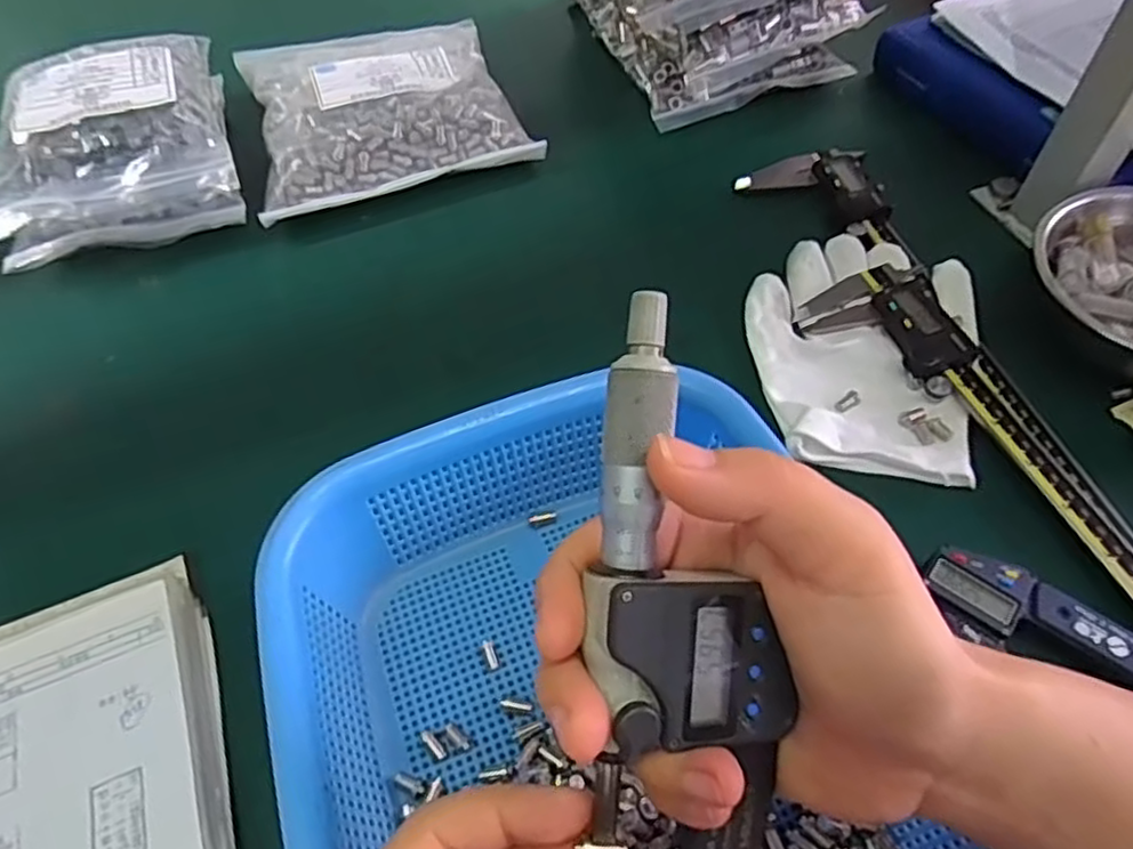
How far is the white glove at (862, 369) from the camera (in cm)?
40.5
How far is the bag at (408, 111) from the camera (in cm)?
53.5
